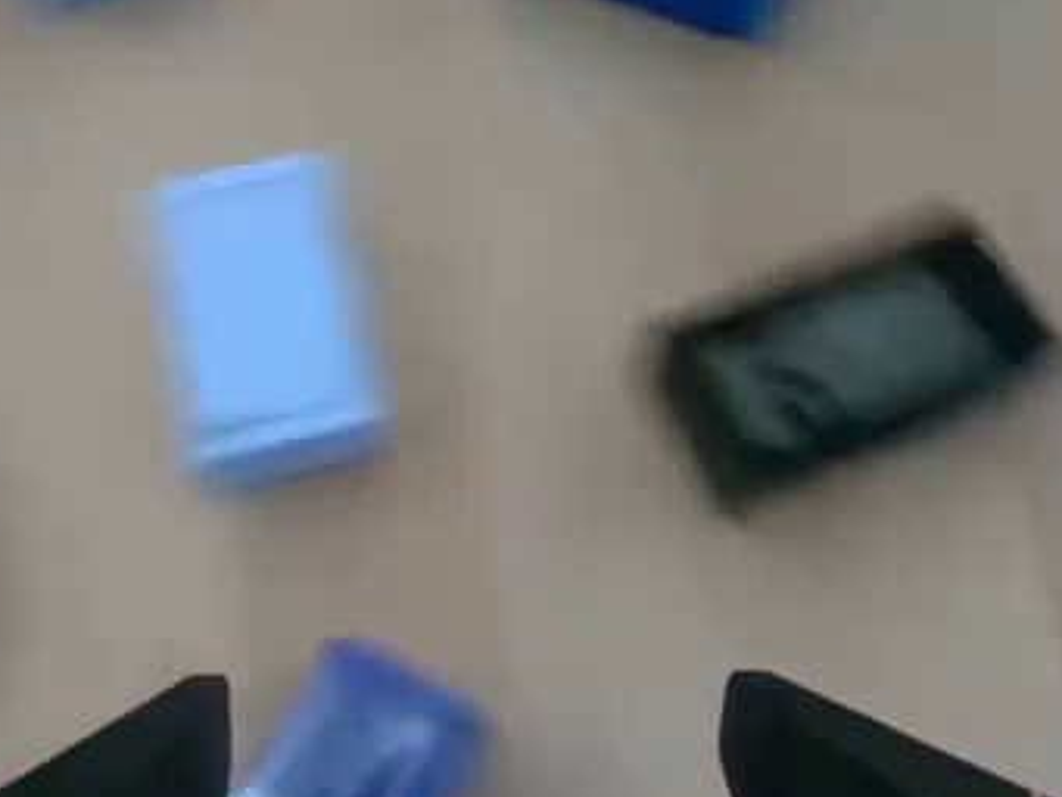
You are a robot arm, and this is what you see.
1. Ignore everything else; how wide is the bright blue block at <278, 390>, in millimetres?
37
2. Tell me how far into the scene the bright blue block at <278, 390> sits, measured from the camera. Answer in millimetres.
182
